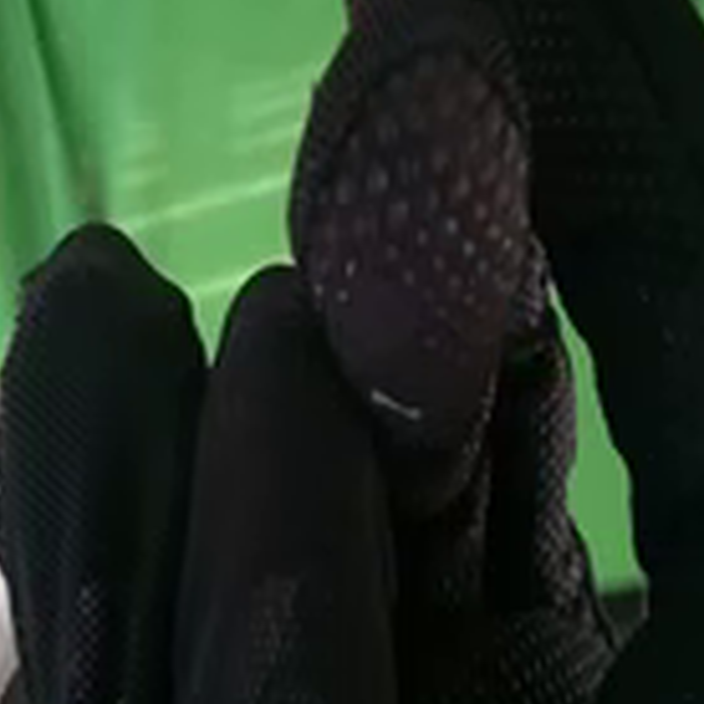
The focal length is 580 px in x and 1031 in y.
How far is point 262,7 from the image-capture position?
1.145 m

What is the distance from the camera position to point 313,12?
3.780ft

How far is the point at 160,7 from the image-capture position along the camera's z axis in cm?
113.4

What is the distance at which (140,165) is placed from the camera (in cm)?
119.9

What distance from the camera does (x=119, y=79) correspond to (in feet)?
3.798

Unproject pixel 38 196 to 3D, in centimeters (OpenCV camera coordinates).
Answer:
(-68.0, -19.0, 121.5)

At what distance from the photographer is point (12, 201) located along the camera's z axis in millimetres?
1209

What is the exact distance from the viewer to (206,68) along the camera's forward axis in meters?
1.175

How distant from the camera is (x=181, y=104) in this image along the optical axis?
3.884 feet

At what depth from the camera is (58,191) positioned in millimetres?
1192
